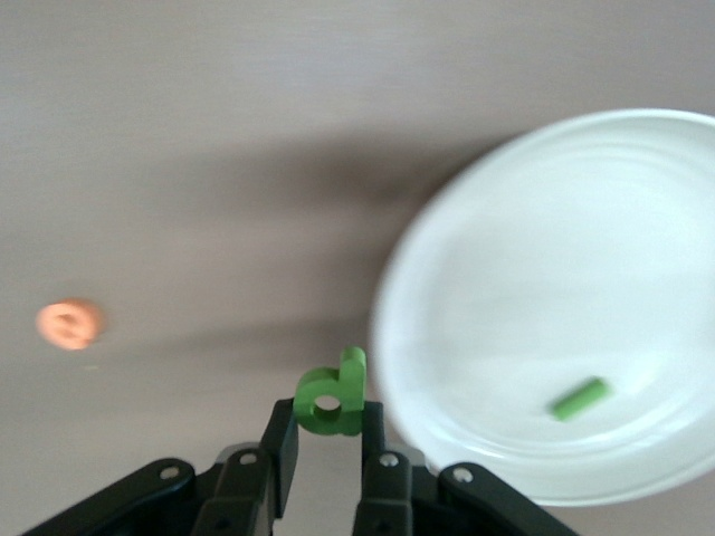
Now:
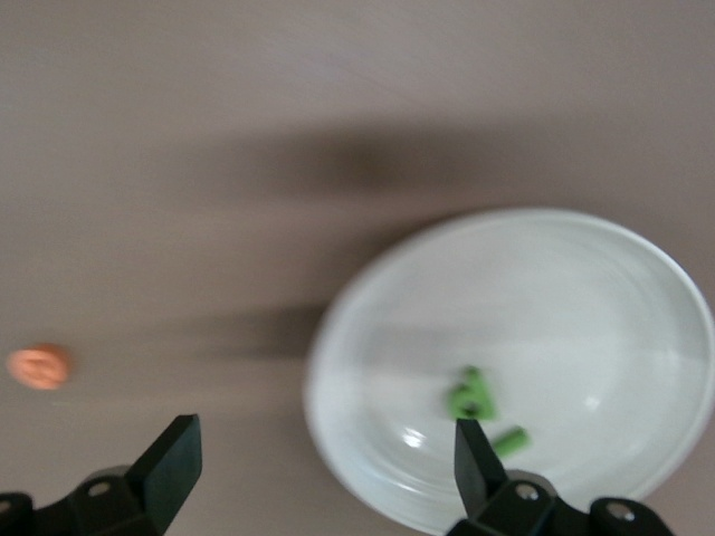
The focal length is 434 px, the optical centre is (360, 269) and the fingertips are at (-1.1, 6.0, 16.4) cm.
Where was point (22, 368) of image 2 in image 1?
[51, 325]
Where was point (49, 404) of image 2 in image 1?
[81, 368]
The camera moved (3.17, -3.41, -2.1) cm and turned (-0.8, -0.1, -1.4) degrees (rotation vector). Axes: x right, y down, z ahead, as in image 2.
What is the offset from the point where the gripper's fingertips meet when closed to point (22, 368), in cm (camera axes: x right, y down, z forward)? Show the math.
In image 1: (51, 325)
Lens distortion: small
Without the rotation = (51, 325) rotated by (0.8, 0.1, 1.4) degrees = (51, 311)
Shift in y = 311 − 368 = -57 px
Pixels from centre = 311 − 269 = 42 px
Depth = (focal length × move down − pixels from centre × move ahead) / shift = (434 × (-3.41) − 42 × (-2.1)) / (-57) = (-1479.94 − (-88.2)) / (-57) = -1391.74 / (-57) = 24.4 cm
Right of the camera ≈ -19.3 cm
Down from the camera ≈ 5.6 cm
Offset = (right, down, depth) − fingertips = (-19.3, 5.6, 24.4) − (-1.1, 6.0, 16.4) = (-18.2, -0.4, 8.0) cm
Between the fingers? no
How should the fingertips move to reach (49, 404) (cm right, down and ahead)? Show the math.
In image 1: (81, 368)
Lens distortion: small
Without the rotation = (81, 368) rotated by (0.8, 0.1, 1.4) degrees = (81, 355)
Shift in y = 355 − 404 = -49 px
Pixels from centre = 355 − 269 = 86 px
Depth = (focal length × move down − pixels from centre × move ahead) / shift = (434 × (-3.41) − 86 × (-2.1)) / (-49) = (-1479.94 − (-180.6)) / (-49) = -1299.34 / (-49) = 26.5 cm
Right of the camera ≈ -19.2 cm
Down from the camera ≈ 8.4 cm
Offset = (right, down, depth) − fingertips = (-19.2, 8.4, 26.5) − (-1.1, 6.0, 16.4) = (-18.1, 2.4, 10.1) cm
Between the fingers? no
